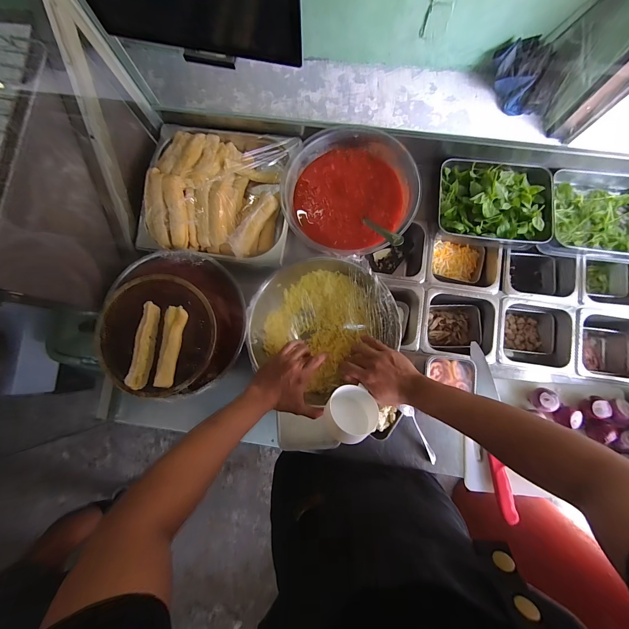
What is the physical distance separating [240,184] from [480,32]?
157.5cm

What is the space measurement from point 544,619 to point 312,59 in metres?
2.225

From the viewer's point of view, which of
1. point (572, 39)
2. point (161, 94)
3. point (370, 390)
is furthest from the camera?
point (161, 94)

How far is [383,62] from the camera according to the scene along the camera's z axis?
5.285 ft

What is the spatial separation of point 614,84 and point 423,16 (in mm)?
878

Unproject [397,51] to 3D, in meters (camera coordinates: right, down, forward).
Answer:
(0.448, -1.429, 1.553)

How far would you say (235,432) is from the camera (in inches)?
17.47

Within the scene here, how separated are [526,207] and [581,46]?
4.608ft

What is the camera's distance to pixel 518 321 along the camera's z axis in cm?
75.2

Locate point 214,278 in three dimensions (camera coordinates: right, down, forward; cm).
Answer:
(-27.8, -9.9, 79.1)

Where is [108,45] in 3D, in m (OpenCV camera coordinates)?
(-0.388, -0.506, 0.538)

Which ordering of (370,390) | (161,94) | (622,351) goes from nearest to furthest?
(370,390)
(622,351)
(161,94)

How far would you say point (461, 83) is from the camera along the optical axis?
5.284 ft

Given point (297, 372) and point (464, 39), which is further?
point (464, 39)

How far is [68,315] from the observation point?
1.170 metres

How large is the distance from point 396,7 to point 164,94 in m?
1.347

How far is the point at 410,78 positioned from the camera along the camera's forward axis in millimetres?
1607

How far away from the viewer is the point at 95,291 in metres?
0.619

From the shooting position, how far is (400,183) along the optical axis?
2.132 feet

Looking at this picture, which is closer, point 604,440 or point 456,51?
point 604,440

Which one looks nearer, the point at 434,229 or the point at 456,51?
the point at 434,229

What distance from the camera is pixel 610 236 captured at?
67.1 centimetres

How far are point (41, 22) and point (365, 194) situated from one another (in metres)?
0.599
